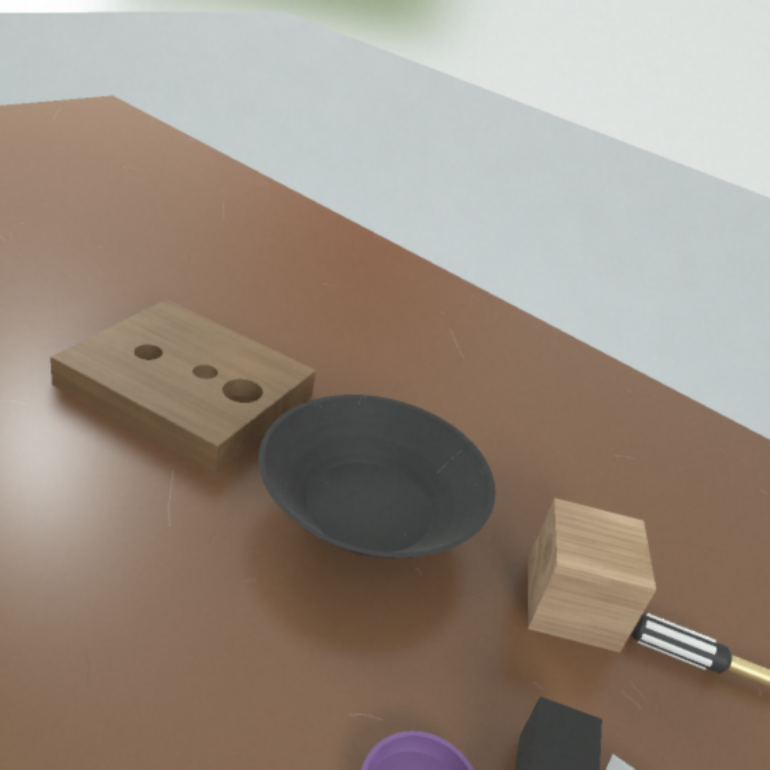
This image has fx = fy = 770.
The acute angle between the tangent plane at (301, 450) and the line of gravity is 42 degrees.
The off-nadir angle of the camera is 56 degrees.
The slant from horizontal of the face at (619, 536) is 0 degrees.
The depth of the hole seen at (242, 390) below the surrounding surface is 14 millimeters.
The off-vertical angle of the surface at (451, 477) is 42 degrees.
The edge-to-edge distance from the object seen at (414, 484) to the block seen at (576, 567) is 30 millimeters.
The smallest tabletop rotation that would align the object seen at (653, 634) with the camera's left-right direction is 19 degrees.
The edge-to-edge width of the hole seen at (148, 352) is 18 millimeters.
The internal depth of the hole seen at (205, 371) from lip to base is 5 millimeters.
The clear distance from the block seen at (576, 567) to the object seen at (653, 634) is 5 millimeters.
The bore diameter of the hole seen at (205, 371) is 16 millimeters.
